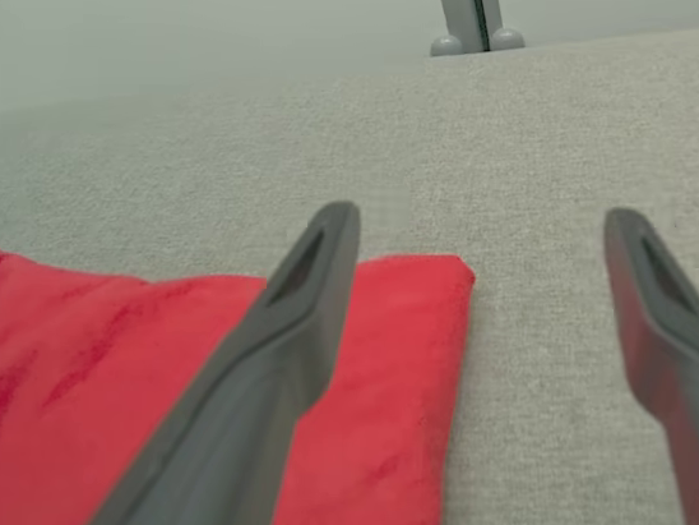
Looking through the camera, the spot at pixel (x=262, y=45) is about 761 millimetres away.
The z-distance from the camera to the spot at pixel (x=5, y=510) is 219 millimetres.
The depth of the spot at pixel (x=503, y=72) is 383 millimetres.
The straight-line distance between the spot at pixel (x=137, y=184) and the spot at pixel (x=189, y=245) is 84 millimetres.
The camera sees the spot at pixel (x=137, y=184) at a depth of 386 millimetres.
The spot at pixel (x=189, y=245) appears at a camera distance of 324 millimetres.
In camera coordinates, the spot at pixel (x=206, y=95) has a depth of 474 millimetres.
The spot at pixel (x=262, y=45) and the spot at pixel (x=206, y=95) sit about 318 millimetres from each other.
